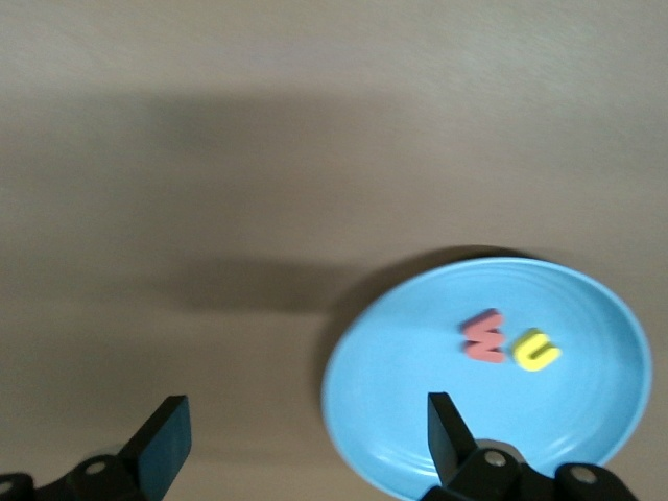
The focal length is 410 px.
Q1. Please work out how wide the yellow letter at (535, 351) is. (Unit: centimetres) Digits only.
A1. 2.5

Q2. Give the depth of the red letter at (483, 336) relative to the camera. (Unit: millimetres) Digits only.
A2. 249

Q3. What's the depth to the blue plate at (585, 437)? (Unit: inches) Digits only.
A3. 10.6

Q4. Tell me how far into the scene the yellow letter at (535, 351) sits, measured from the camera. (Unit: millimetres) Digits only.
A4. 256

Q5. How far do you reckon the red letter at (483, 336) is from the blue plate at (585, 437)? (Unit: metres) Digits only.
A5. 0.107

